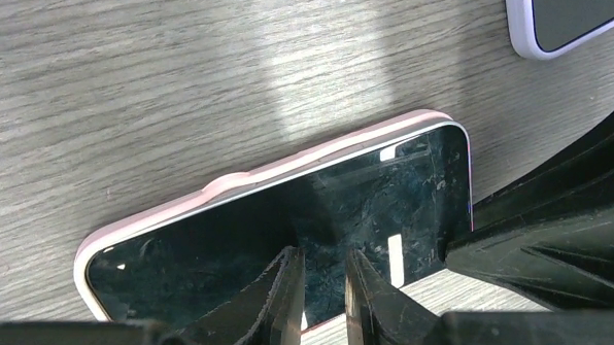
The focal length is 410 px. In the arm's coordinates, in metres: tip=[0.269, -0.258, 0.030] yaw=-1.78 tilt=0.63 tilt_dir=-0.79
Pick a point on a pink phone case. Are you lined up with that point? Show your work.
Pink phone case: at (110, 235)
Spot straight below the gripper: (314, 247)
Gap right in the picture ≈ -0.068 m
Gap up in the picture ≈ 0.017 m
Picture right, in the arm's axes = (cos(yaw), sin(yaw)) = (cos(-1.78), sin(-1.78)) = (-0.208, -0.978)
Picture up, in the arm's axes = (-sin(yaw), cos(yaw)) = (0.978, -0.208)
Move = gap right × picture right + gap up × picture up = -0.068 × (-0.208, -0.978) + 0.017 × (0.978, -0.208) = (0.031, 0.063) m
Goal = tip + move = (0.269, -0.258) + (0.031, 0.063) = (0.300, -0.195) m
Length of the move = √(0.031² + 0.063²) = 0.070 m
Lined up (within 0.02 m)? 0.070 ≥ 0.02, so no
